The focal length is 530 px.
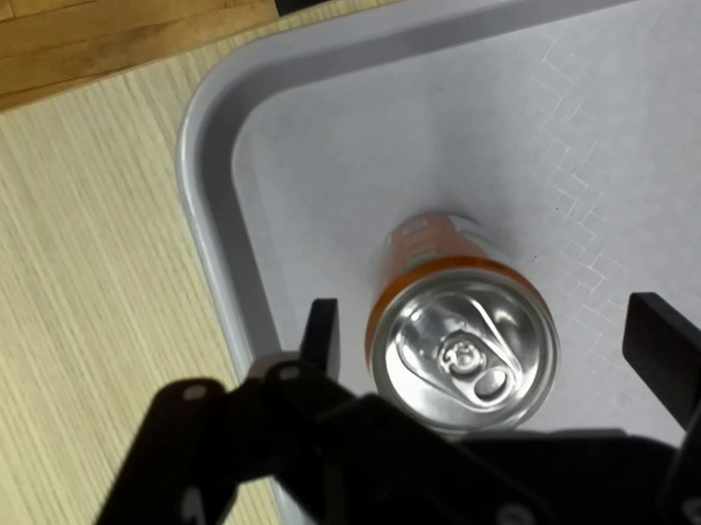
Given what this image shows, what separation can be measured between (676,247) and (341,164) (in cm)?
15.9

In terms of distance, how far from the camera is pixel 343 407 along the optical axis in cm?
9.5

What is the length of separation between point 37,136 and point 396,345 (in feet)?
0.67

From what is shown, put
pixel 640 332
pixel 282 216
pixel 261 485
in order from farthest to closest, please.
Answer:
pixel 261 485 → pixel 282 216 → pixel 640 332

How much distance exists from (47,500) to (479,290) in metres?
0.28

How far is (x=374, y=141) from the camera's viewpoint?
0.785 ft

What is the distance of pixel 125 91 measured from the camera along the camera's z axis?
0.25 metres

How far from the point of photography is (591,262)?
0.24 m

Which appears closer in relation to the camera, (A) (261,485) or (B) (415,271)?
(B) (415,271)

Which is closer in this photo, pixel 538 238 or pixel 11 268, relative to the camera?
pixel 538 238

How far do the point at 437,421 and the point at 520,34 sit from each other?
0.544ft

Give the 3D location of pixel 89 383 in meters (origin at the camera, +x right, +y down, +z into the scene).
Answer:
(-0.133, 0.062, 0.282)

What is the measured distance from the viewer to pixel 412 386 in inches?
6.11

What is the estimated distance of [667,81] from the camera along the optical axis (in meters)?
0.22

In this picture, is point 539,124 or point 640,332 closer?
point 640,332

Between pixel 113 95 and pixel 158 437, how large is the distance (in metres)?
0.20

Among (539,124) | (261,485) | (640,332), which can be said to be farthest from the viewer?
(261,485)

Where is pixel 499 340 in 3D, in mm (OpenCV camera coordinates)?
(42, 22, 149)

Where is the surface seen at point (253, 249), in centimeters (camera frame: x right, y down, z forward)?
(-4.6, -0.6, 25.6)

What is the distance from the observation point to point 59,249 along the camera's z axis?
0.27m

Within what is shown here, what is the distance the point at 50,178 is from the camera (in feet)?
0.85

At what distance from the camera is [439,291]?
148 mm

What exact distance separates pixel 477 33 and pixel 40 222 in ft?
0.72
